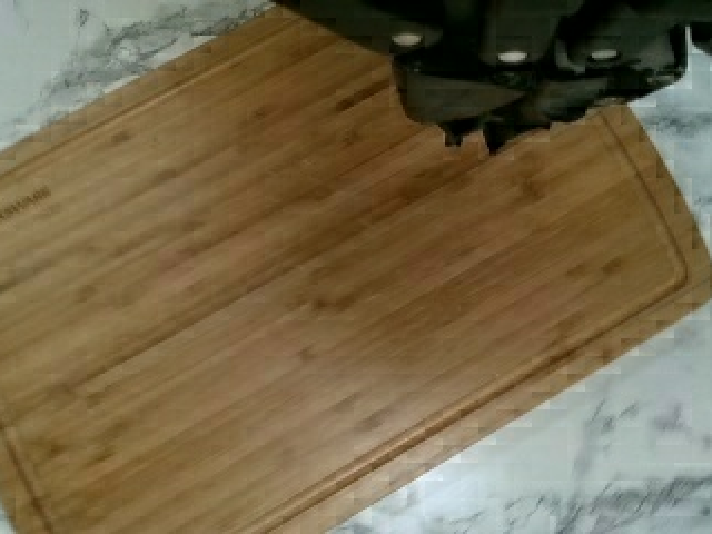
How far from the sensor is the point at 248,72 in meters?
0.43

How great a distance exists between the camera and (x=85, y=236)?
414mm

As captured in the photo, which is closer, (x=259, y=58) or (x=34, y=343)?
(x=34, y=343)

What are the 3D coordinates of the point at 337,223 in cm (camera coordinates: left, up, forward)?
(1.1, 2.6, 40.8)

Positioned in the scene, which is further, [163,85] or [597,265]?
[163,85]

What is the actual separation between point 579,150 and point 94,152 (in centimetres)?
29.7

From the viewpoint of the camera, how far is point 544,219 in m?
0.40

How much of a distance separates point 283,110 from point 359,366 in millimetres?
166

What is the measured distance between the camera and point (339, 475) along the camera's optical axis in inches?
14.84

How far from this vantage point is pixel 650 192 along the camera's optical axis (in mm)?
404

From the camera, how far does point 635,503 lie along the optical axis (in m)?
0.38

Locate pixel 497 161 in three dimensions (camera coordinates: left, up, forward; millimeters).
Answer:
(-85, 64, 413)

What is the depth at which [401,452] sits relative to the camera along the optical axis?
37.9 cm

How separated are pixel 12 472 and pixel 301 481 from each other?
0.16 meters

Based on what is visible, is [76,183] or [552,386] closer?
[552,386]

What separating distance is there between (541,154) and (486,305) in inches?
3.91

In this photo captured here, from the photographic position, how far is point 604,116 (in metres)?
0.42

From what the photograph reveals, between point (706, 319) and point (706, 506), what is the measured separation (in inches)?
4.10

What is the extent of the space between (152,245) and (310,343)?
0.11 m

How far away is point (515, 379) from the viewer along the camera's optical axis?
0.39 meters

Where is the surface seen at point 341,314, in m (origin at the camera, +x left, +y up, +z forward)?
(0.008, -0.028, 0.395)
